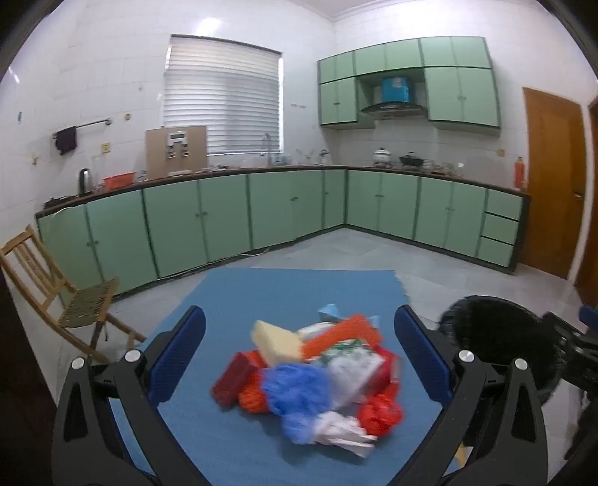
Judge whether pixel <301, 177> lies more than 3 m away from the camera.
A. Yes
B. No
B. No
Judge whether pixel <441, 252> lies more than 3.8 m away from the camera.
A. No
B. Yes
A. No
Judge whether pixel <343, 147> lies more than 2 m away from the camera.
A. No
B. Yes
B. Yes
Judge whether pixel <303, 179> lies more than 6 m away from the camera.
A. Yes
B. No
B. No
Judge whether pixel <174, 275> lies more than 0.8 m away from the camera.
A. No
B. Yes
B. Yes
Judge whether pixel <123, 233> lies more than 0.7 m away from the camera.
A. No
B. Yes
B. Yes
